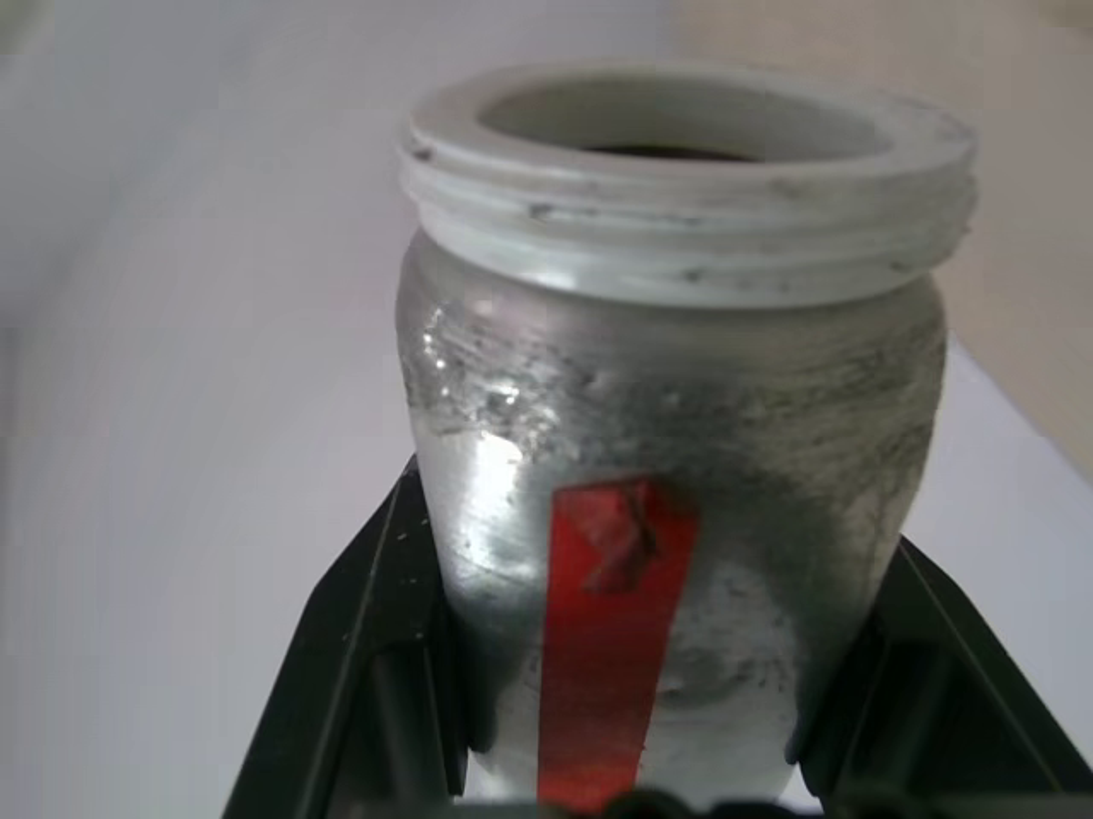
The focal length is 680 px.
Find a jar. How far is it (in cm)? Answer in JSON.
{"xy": [726, 422], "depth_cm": 5.2}
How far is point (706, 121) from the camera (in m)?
0.064
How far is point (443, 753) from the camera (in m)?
0.066
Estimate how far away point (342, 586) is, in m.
0.065
